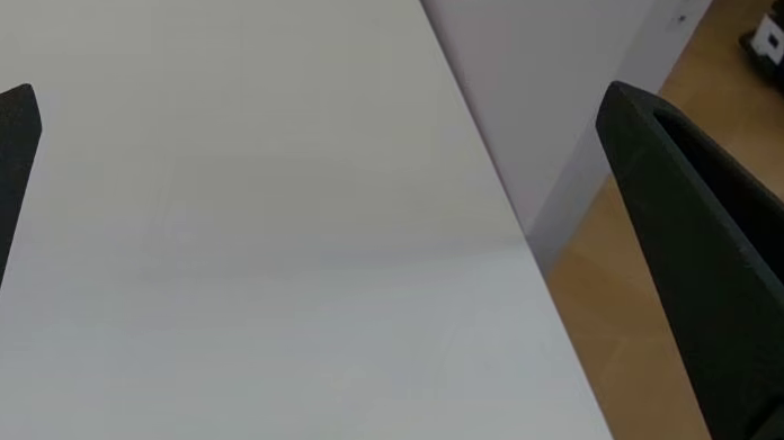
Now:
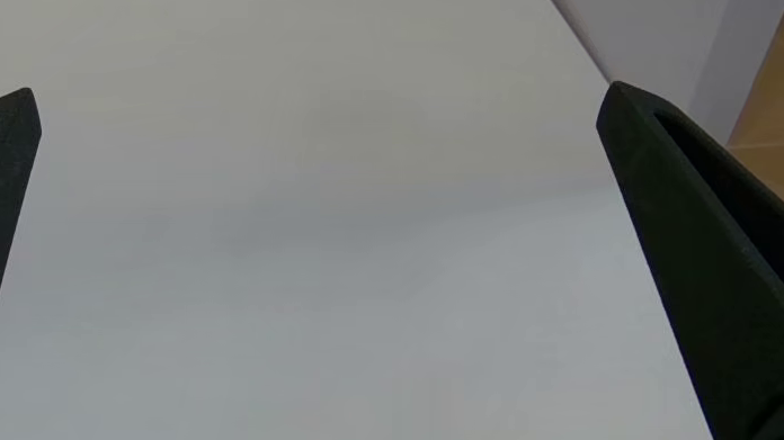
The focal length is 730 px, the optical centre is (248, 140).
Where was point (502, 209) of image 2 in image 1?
[377, 266]
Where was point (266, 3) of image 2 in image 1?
[177, 23]
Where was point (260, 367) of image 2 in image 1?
[137, 407]
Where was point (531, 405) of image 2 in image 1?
out of view
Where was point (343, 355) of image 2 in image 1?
[216, 400]
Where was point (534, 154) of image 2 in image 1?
[411, 214]
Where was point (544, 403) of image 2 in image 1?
out of view
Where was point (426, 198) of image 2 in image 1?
[309, 248]
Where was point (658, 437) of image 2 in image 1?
out of view
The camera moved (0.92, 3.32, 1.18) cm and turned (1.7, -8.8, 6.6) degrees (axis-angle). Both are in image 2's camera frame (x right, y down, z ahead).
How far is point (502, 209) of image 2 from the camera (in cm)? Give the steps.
Match in image 1: (377, 266)
Lens distortion: small
Without the rotation = (377, 266) rotated by (-1.7, 8.8, -6.6) degrees = (514, 271)
Disparity in y = 271 − 209 = 62 px
Pixels from centre = 271 − 140 = 131 px
Depth = (focal length × move down − pixels from centre × move ahead) / disparity = (730 × 3.32 − 131 × 1.18) / 62 = (2423.6 − 154.58) / 62 = 2269.02 / 62 = 36.6 cm
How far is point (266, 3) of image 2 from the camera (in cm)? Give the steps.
Match in image 1: (177, 23)
Lens distortion: small
Without the rotation = (177, 23) rotated by (-1.7, 8.8, -6.6) degrees = (278, 48)
Disparity in y = 48 − 3 = 45 px
Pixels from centre = 48 − 140 = -92 px
Depth = (focal length × move down − pixels from centre × move ahead) / disparity = (730 × 3.32 − (-92) × 1.18) / 45 = (2423.6 − (-108.56)) / 45 = 2532.16 / 45 = 56.3 cm
